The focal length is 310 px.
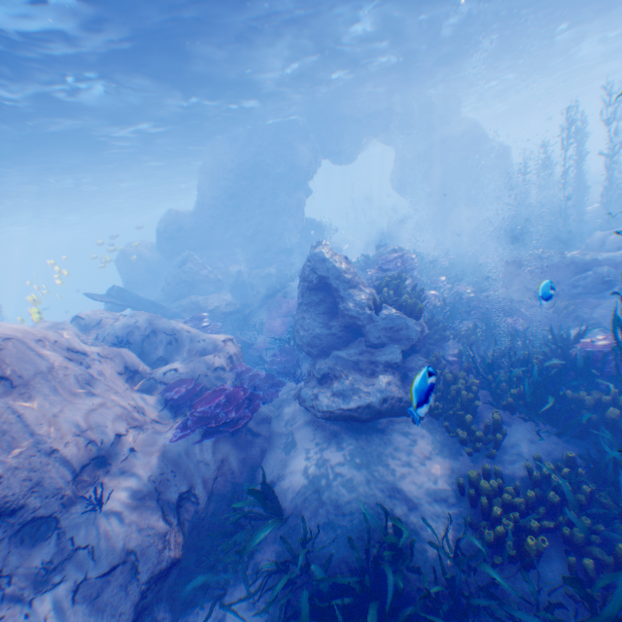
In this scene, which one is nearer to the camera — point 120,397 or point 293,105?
point 120,397

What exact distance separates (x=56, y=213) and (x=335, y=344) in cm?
4495

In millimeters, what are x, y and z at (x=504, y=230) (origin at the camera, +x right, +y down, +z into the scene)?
(15050, -6224, 24141)

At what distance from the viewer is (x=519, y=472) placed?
5906 millimetres

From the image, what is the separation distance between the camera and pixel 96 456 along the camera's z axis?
6340 millimetres

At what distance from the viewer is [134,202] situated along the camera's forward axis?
145 ft

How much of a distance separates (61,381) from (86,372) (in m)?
0.64

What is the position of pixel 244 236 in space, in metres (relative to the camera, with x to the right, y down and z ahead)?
(-5.50, -6.14, 25.70)

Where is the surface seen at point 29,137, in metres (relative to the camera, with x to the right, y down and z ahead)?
(-14.77, -9.11, 16.33)

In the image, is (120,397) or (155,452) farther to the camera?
(120,397)

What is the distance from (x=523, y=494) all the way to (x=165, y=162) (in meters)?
31.9

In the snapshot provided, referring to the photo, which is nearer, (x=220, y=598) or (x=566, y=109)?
(x=220, y=598)

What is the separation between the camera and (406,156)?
28.9 meters

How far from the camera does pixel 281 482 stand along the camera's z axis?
670cm

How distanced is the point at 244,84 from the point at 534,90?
35.1m

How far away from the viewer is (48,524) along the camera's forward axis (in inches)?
211

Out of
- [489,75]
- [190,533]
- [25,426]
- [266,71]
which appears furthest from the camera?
[489,75]

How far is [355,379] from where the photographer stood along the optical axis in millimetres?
7824

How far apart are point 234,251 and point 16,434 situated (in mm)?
21741

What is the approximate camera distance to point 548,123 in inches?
2822

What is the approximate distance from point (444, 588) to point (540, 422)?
13.1ft

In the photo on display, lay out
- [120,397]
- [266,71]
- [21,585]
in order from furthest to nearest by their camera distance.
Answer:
1. [266,71]
2. [120,397]
3. [21,585]

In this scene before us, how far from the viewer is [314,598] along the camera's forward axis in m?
4.59
